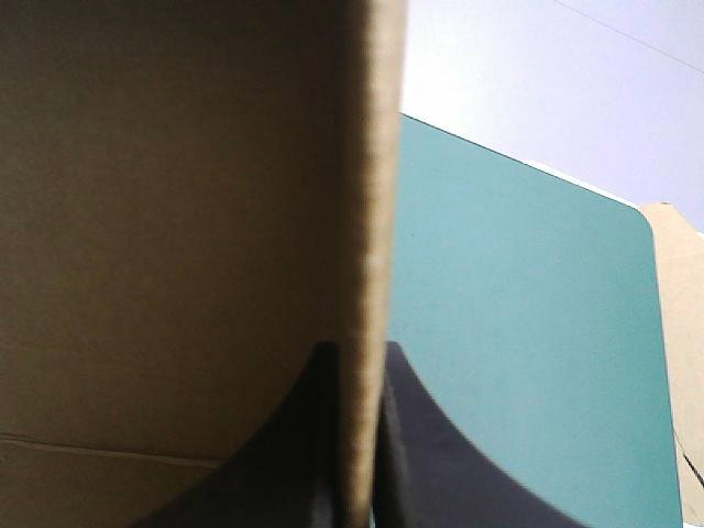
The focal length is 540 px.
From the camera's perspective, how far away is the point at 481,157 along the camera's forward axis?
0.591m

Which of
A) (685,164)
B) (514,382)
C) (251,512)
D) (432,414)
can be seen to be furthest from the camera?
(685,164)

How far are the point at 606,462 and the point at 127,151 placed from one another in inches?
19.71

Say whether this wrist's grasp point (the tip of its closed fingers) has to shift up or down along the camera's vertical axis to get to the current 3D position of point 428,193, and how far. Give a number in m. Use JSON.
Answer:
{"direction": "up", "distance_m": 0.078}

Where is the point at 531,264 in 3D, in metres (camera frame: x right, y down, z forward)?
(0.185, 0.027, 0.556)

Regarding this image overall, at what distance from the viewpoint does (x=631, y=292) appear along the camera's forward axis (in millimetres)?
595

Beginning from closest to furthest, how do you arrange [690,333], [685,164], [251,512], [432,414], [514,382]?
[251,512] < [432,414] < [514,382] < [690,333] < [685,164]

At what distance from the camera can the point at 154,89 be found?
158 millimetres

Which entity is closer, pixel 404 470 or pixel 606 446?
pixel 404 470

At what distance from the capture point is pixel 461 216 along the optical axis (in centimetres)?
54.7

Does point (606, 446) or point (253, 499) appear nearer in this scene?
point (253, 499)

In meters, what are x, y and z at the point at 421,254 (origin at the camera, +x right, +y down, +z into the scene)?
(0.067, 0.015, 0.511)

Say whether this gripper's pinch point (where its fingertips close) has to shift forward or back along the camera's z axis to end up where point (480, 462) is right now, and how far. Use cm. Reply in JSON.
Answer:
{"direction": "back", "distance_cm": 4.7}

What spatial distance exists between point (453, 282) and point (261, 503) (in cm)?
46.1

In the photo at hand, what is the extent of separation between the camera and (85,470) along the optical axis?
199 mm

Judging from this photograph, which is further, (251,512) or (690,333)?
(690,333)

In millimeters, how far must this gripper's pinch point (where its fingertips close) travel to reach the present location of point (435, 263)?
397

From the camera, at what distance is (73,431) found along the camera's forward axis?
20.0 cm

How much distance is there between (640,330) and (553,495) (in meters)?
0.212

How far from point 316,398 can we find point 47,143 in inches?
4.89

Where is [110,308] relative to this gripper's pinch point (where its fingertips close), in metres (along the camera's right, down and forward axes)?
(-0.081, -0.009, 0.060)

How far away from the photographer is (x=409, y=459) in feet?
0.246

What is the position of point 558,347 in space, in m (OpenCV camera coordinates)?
(0.200, 0.105, 0.527)

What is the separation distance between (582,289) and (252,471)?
55.9 centimetres

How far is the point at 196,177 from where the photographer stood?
16.7cm

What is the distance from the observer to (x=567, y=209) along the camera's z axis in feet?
1.997

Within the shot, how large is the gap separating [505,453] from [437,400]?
73 millimetres
